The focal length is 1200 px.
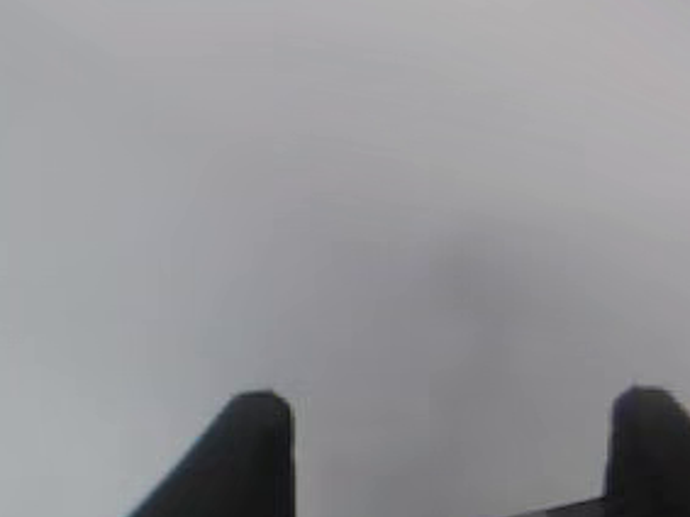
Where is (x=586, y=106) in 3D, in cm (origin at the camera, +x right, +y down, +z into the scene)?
(5.8, -3.6, 28.2)

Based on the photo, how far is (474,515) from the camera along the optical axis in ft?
1.03

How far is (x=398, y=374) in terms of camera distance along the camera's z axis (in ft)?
0.99

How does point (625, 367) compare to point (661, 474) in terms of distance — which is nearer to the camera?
point (661, 474)

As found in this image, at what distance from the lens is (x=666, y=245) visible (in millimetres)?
293

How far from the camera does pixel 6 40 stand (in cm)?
27.5

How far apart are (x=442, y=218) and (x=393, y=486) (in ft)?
0.23

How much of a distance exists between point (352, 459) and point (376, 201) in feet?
0.22

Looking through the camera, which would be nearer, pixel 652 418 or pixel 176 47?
pixel 652 418

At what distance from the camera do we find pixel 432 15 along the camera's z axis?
27.5 centimetres

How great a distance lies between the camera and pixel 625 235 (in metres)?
0.29

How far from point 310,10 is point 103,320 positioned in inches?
3.53

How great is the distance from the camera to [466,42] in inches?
10.92

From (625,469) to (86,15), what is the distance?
199 millimetres

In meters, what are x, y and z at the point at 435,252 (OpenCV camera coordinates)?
(0.022, -0.001, 0.292)

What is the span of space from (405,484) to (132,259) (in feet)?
0.29

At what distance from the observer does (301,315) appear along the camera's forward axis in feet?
0.97

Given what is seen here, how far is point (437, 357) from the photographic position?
0.30 meters

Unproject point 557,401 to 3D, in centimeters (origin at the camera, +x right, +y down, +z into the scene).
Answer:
(5.4, 3.6, 30.4)

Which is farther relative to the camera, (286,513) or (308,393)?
(308,393)

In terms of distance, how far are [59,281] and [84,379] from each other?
0.03 metres
